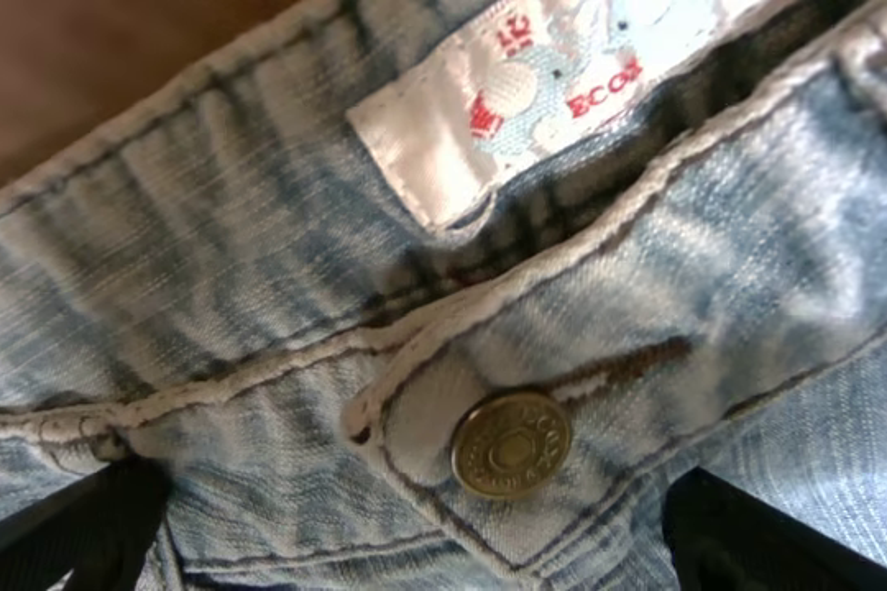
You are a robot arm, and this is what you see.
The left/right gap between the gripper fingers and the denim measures 3.3 cm to the left.
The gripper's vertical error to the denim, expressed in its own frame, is 3.5 cm up.
